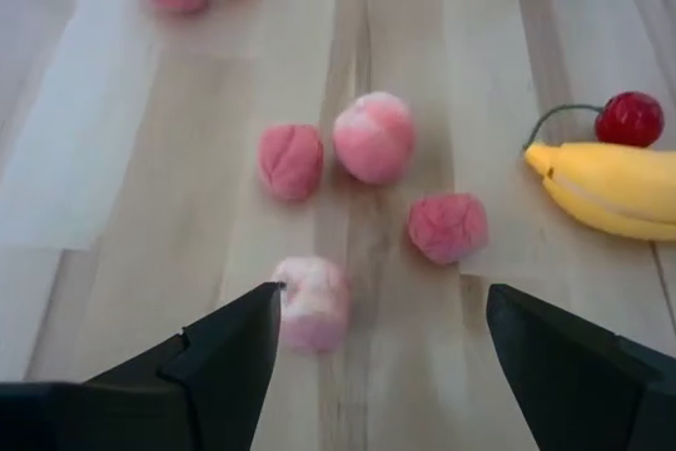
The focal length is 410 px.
> Check the wrist cam and decide if the hand goes up or down to aim at the red cherry near <629, 118>.
Up, in the camera frame.
> Along the approach vector, what's the offset from the TCP to the red cherry near <629, 118> (centimetres)?
It's 8.1 centimeters.
> Give the lateral move that would center the gripper on the red cherry near <629, 118>. (in centimetres)
Something like 10.9 centimeters right.
